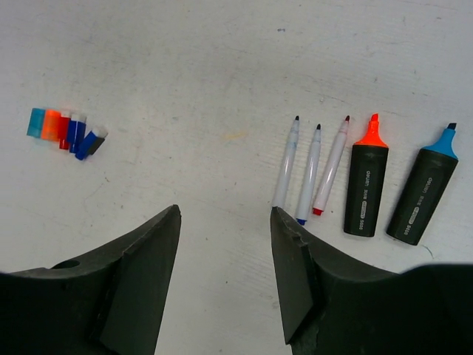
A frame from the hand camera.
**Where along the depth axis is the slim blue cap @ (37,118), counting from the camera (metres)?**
0.307 metres

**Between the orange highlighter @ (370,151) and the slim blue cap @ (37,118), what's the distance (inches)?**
13.1 inches

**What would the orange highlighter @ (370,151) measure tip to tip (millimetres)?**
100 millimetres

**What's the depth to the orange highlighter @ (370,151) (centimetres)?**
22.8 centimetres

